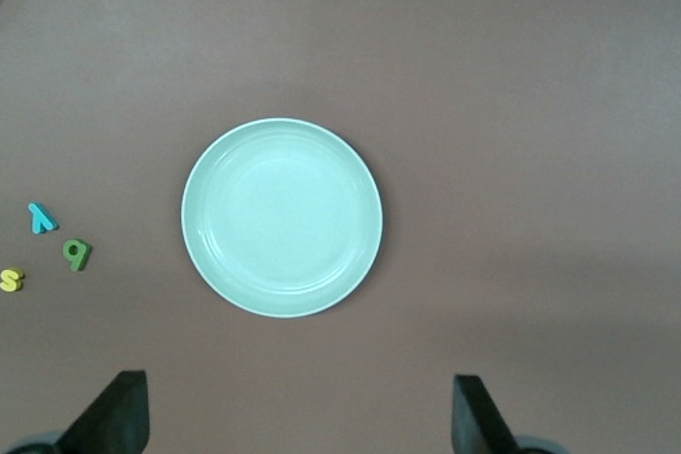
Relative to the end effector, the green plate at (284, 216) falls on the left.
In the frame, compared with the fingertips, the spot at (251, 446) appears lower.
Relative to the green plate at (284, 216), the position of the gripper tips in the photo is lower.
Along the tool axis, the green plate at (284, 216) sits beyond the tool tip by 37 centimeters.
